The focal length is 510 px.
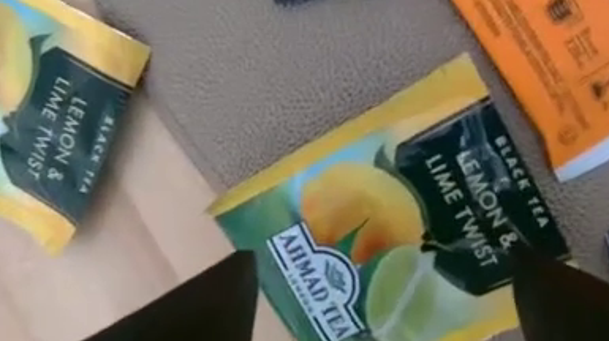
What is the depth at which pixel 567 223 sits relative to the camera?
119 mm

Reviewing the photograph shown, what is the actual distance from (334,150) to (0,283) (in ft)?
0.380

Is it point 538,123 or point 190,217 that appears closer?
point 538,123

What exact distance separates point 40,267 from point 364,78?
0.371ft

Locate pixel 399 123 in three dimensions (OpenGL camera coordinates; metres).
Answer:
(0.022, 0.011, -0.119)

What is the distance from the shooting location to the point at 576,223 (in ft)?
0.387

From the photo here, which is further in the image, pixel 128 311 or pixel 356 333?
pixel 128 311

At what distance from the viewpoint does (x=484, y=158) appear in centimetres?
11.6

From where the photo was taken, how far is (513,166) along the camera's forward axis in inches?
4.53

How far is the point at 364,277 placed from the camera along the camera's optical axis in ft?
0.416

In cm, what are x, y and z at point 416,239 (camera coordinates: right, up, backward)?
(2.7, -1.7, -12.2)

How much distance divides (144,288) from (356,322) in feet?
0.210

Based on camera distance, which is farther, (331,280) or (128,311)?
(128,311)

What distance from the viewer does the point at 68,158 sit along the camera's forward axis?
145 millimetres

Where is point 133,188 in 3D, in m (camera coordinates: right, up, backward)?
(-0.048, -0.005, -0.148)

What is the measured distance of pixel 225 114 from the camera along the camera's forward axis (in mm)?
137

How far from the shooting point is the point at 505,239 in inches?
4.62

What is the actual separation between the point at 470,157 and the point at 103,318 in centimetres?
11.7

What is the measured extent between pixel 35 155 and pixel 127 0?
50mm

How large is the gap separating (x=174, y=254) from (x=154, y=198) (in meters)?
0.017

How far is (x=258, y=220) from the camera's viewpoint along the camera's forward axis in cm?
13.1
